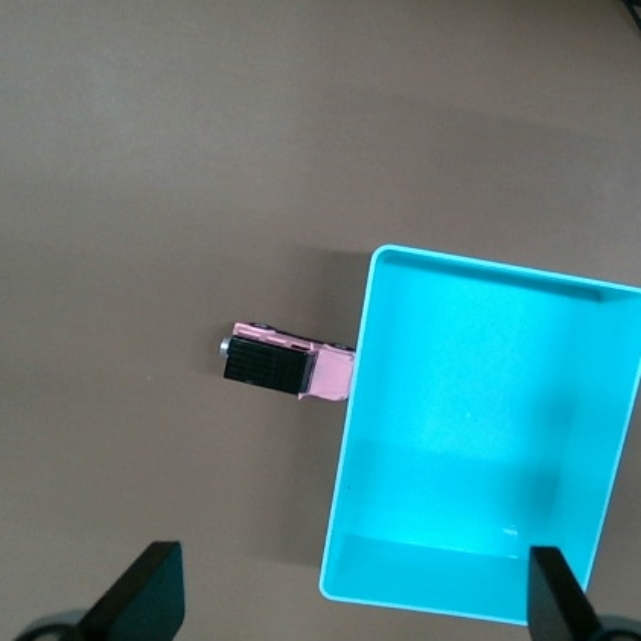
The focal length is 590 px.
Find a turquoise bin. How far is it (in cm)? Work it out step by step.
Position in the image: (498, 370)
Endpoints: (346, 419), (616, 464)
Span in the image = sqrt((616 - 346)**2 + (464 - 419)**2) = 274 px
Physical span ~ 26.2 cm
Depth = focal length * physical span / span in the image = 590 * 26.2 / 274 = 56.4 cm
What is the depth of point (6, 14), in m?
0.523
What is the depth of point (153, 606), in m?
0.131
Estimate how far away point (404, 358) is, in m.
0.595
